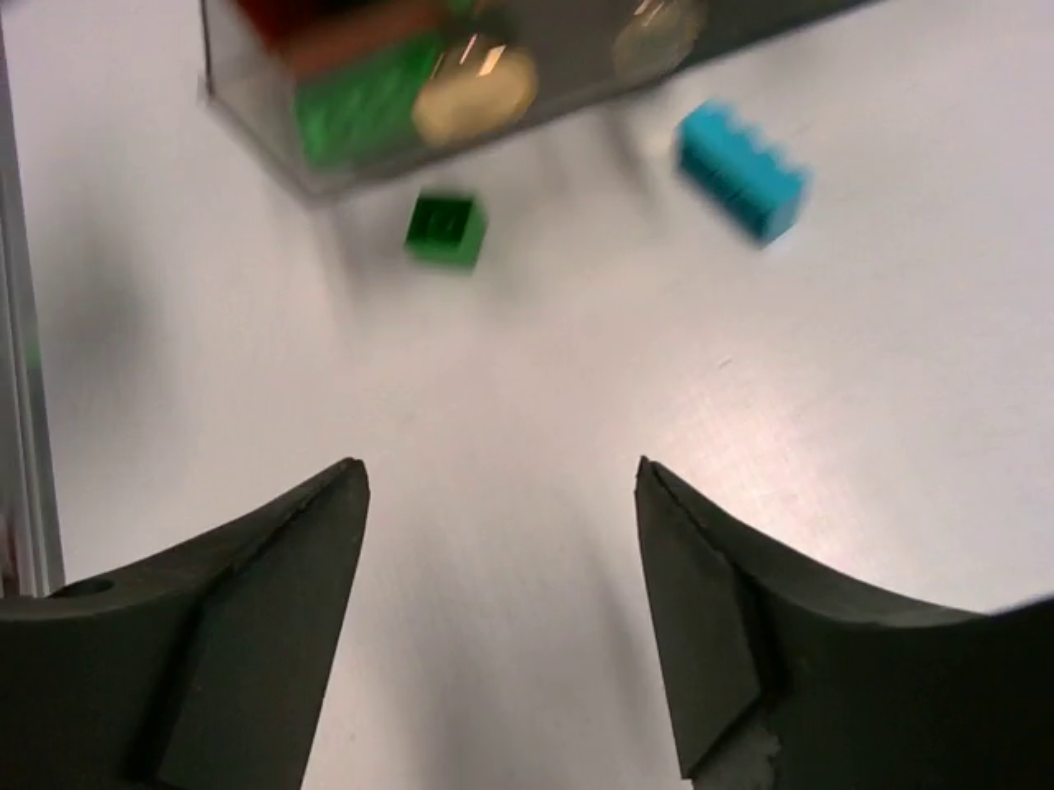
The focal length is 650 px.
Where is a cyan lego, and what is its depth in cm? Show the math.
Position in the image: (722, 155)
Opposite edges: (685, 117), (794, 218)
Size in the image = √((794 - 685)² + (218 - 117)²) = 149 px
True size ≈ 6.8 cm
Distance from the camera = focal length · true size / size in the image = 650 · 6.8 / 149 = 29.7 cm
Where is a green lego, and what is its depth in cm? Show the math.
Position in the image: (448, 223)
Opposite edges: (410, 221), (483, 235)
Size in the image = √((483 - 410)² + (235 - 221)²) = 74 px
True size ≈ 3.7 cm
Distance from the camera = focal length · true size / size in the image = 650 · 3.7 / 74 = 32.5 cm
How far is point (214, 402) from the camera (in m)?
0.347
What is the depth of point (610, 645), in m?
0.269
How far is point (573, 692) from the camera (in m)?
0.267
